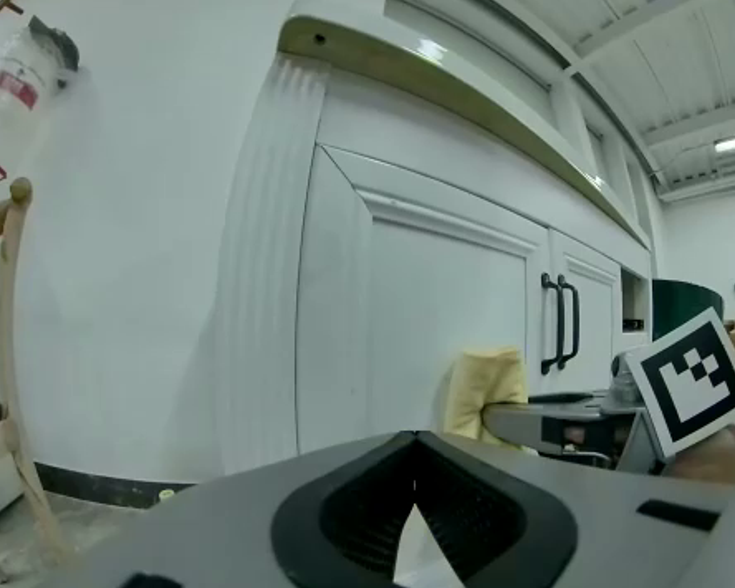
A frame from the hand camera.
Compare the cabinet seen at (x=376, y=313) with pixel (x=542, y=363): which one is closer to the camera?
=> the cabinet seen at (x=376, y=313)
Depth comparison between pixel (x=434, y=229) and pixel (x=489, y=497): which is farther?
=> pixel (x=434, y=229)
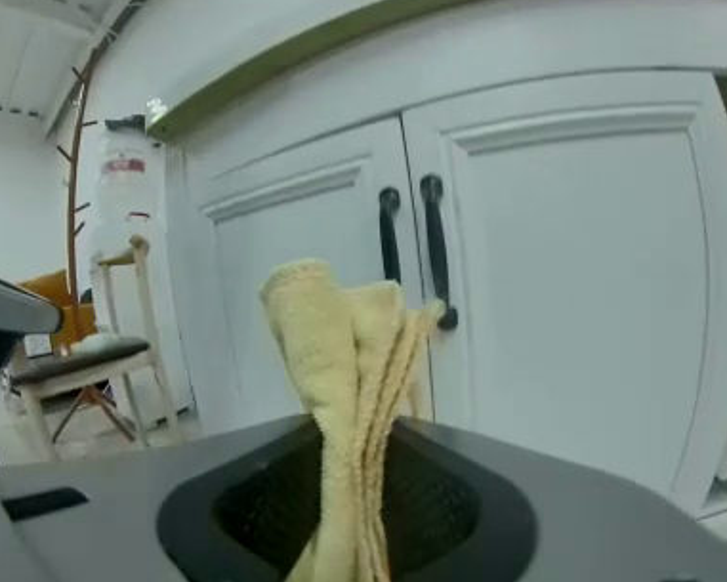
Compare pixel (x=357, y=63) with pixel (x=277, y=441): which one is closer to the camera?
=> pixel (x=277, y=441)
Depth comparison between the door handles seen at (x=392, y=233) and the cloth seen at (x=344, y=363): which is farther?
=> the door handles
